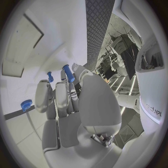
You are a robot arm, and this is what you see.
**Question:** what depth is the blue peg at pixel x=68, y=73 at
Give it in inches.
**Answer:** 4.9 in

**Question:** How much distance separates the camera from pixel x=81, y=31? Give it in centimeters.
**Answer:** 7.4 cm

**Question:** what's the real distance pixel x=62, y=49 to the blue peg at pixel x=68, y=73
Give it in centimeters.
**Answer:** 5.3 cm

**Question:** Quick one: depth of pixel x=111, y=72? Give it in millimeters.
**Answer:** 2599 mm

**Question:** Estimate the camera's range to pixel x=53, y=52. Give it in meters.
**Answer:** 0.074 m

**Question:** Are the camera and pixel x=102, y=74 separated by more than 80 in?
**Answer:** Yes

